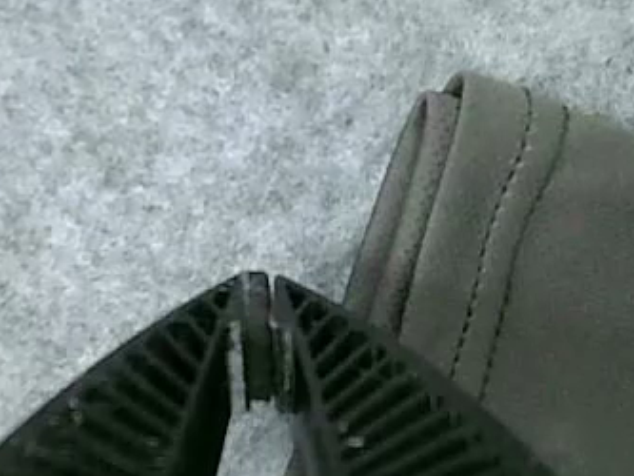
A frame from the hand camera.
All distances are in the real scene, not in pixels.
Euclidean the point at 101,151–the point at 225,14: 3.1 cm
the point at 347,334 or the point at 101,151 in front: the point at 347,334
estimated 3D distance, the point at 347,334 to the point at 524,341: 4.2 cm
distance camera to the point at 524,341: 14.3 cm
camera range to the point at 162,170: 14.3 cm
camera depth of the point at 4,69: 13.9 cm
